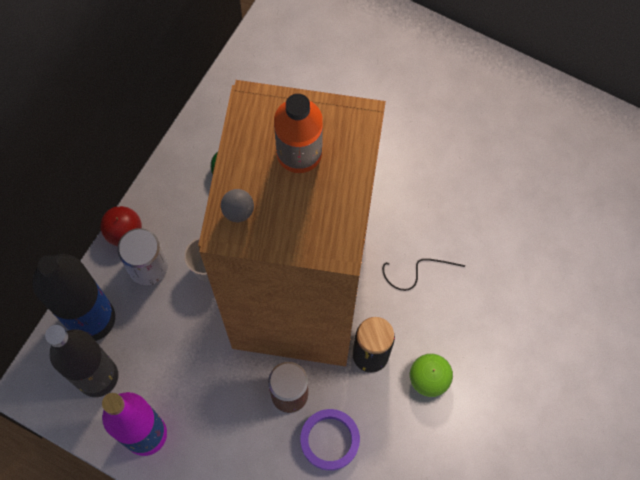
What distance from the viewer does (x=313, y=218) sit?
1274mm

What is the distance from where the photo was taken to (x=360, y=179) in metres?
1.293

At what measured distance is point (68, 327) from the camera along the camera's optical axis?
1.680 metres

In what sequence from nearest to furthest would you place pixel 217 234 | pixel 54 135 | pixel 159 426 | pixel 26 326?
1. pixel 217 234
2. pixel 159 426
3. pixel 54 135
4. pixel 26 326

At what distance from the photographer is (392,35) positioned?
198.3 cm

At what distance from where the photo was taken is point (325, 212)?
1.277 meters

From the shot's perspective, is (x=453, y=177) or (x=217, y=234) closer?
(x=217, y=234)

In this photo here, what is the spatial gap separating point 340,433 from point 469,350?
277 mm

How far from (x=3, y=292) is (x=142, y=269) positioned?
0.433 metres

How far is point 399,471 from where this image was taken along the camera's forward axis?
1.691 metres

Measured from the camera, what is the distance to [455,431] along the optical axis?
171.5cm

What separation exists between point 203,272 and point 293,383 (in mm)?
310

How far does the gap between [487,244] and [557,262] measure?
133 millimetres

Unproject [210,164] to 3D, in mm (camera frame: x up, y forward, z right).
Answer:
(142, 1841, -206)

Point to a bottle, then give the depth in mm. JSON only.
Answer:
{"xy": [133, 423], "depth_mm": 1500}

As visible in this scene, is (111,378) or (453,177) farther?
(453,177)

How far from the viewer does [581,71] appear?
1.923m

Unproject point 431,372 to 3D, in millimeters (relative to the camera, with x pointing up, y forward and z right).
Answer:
(-227, 1679, 191)
